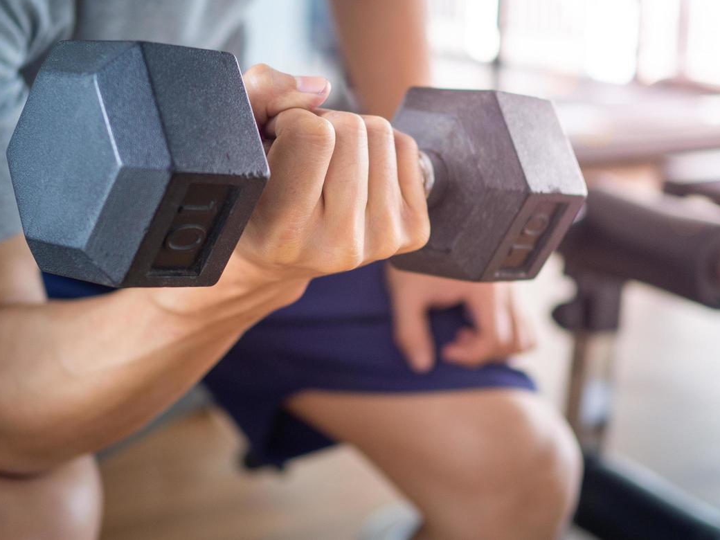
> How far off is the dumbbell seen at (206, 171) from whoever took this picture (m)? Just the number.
0.609
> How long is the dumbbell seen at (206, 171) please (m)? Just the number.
0.270
